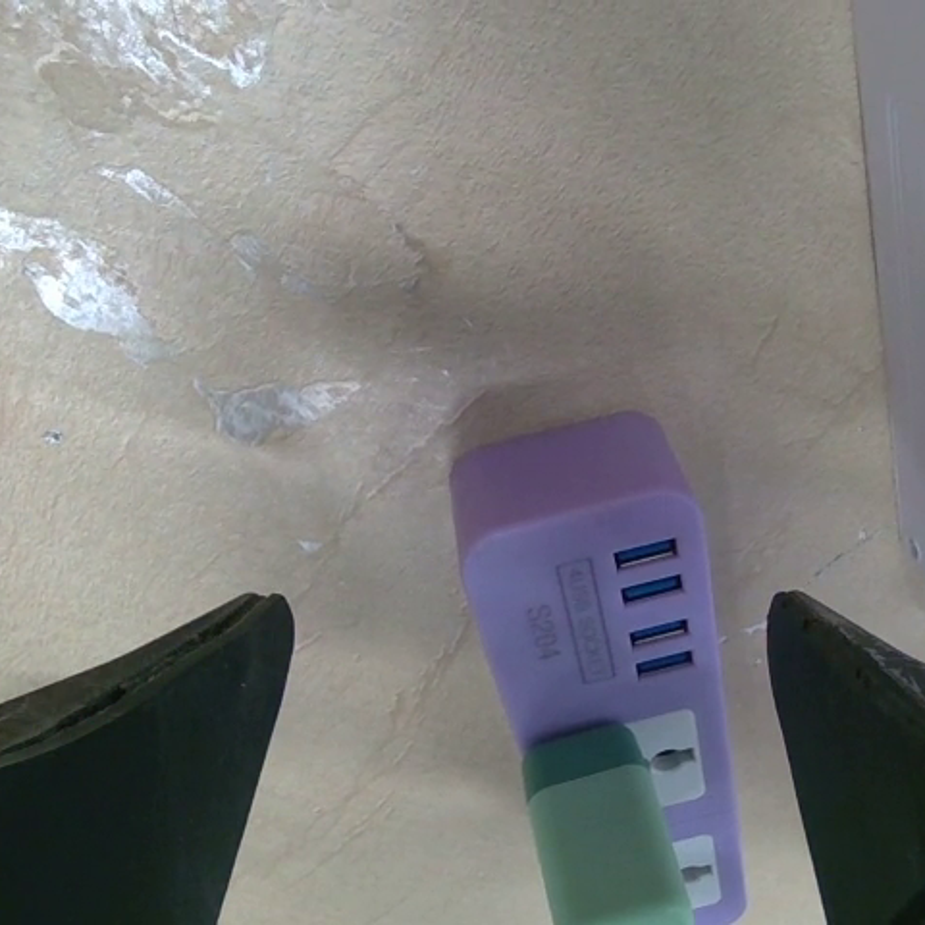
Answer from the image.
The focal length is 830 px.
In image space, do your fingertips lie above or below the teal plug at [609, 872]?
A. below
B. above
B

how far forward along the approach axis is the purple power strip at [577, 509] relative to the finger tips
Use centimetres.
2.0 cm

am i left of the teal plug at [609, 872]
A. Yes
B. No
A

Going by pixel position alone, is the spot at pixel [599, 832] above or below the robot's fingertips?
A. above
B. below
B

